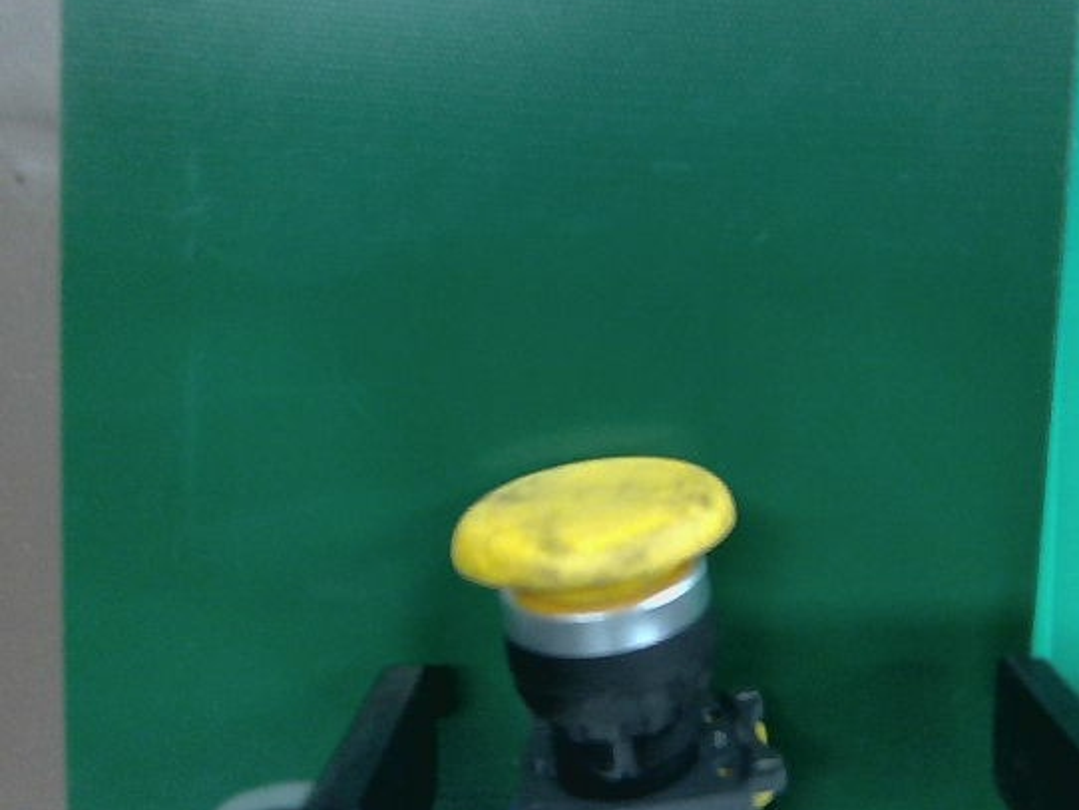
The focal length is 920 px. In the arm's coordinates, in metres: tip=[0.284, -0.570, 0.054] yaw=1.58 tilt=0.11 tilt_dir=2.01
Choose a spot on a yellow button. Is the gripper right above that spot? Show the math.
Yellow button: pixel (594, 534)
Going straight down, the gripper lands at: (711, 689)
Gap right in the image ≈ -0.021 m
Gap up in the image ≈ 0.037 m
Image right, in the arm's axes = (cos(yaw), sin(yaw)) = (cos(1.58), sin(1.58)) = (-0.009, 1.000)
Image up, in the arm's axes = (-sin(yaw), cos(yaw)) = (-1.000, -0.009)
Move = gap right × image right + gap up × image up = -0.021 × (-0.009, 1.000) + 0.037 × (-1.000, -0.009) = (-0.037, -0.021) m
New position = tip + move = (0.284, -0.570) + (-0.037, -0.021) = (0.247, -0.591) m
Length of the move = √((-0.037)² + (-0.021)²) = 0.043 m
Lined up (within 0.02 m)? 0.043 ≥ 0.02, so no
